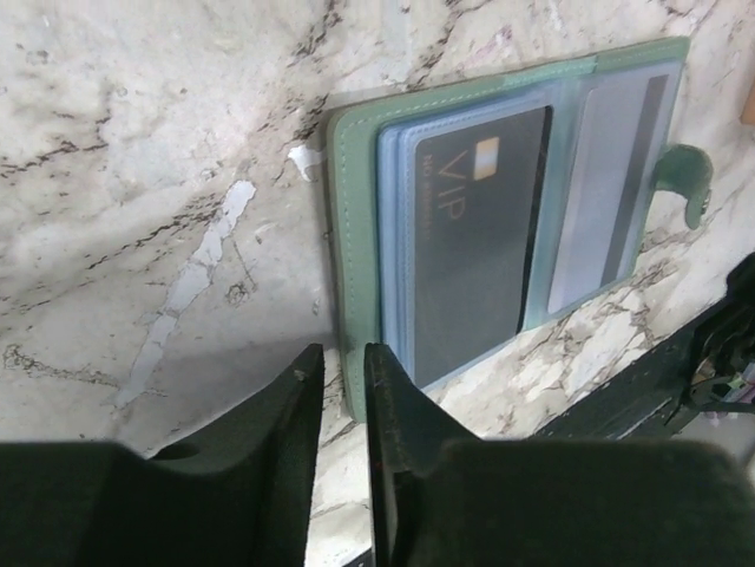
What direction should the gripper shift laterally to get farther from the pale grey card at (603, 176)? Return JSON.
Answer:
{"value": "left"}
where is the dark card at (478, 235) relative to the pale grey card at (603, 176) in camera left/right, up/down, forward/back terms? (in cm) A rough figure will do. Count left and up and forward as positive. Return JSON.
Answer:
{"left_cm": 5, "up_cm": -3, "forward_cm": -3}
